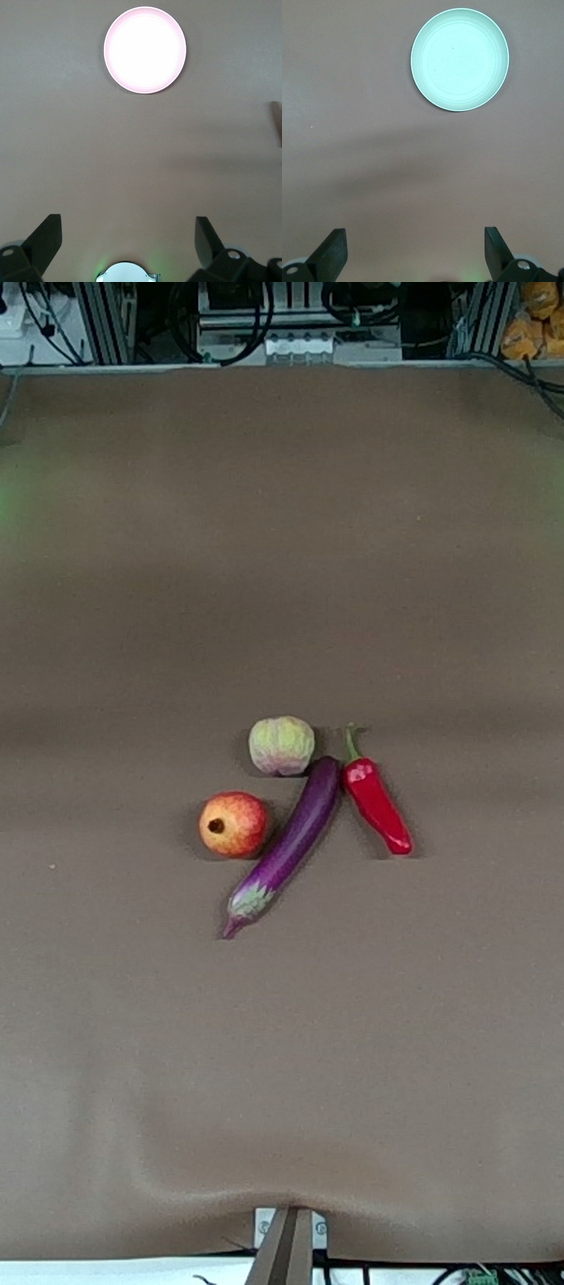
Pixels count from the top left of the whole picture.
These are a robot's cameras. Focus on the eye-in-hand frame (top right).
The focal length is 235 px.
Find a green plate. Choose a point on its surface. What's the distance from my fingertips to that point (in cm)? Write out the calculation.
Where the fingertips would meet: pixel (415, 231), depth ~ 16.4 cm
Green plate: pixel (460, 58), depth ~ 55.1 cm
Forward = object depth - fingertip depth = 55.1 - 16.4 = 38.7 cm
Right of the fingertips ~ 7.9 cm
Down from the fingertips ~ -26.5 cm
Total distance = sqrt(forward**2 + right**2 + down**2) = sqrt(38.7**2 + 7.9**2 + (-26.5)**2) = 47.6 cm
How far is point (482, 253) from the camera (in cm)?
67.0
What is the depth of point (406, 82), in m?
0.564
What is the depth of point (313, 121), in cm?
58.7
